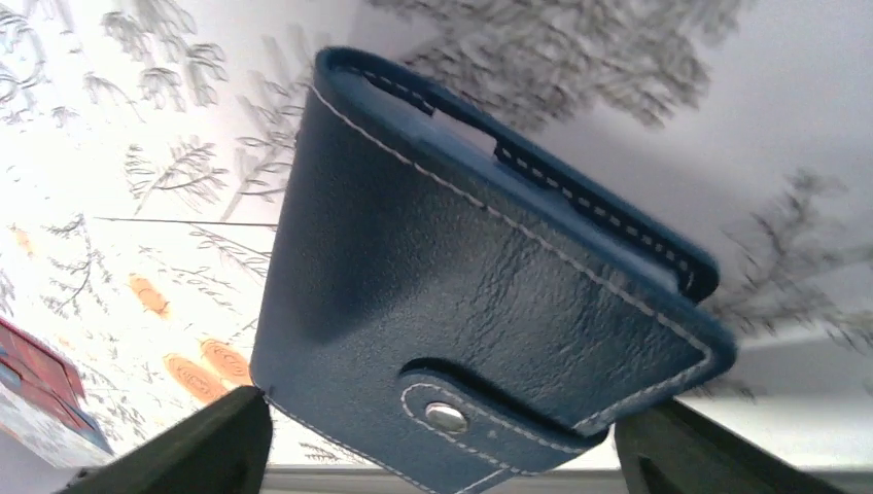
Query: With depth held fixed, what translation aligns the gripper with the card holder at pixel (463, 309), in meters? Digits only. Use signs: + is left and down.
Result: [-0.002, -0.033]
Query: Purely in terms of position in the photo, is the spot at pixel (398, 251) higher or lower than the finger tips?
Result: higher
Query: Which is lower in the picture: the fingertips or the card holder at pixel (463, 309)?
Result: the fingertips
